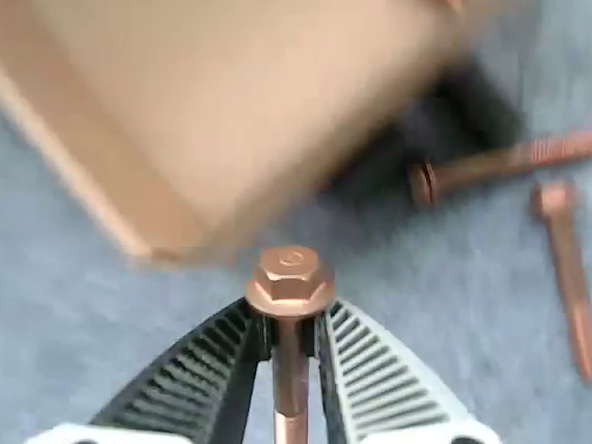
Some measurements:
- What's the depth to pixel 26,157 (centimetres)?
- about 23.8 cm
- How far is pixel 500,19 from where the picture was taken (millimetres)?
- about 187 mm
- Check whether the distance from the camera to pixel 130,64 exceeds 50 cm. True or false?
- false
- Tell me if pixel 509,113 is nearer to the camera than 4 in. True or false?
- false
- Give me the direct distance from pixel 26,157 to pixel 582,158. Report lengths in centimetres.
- about 25.3 cm
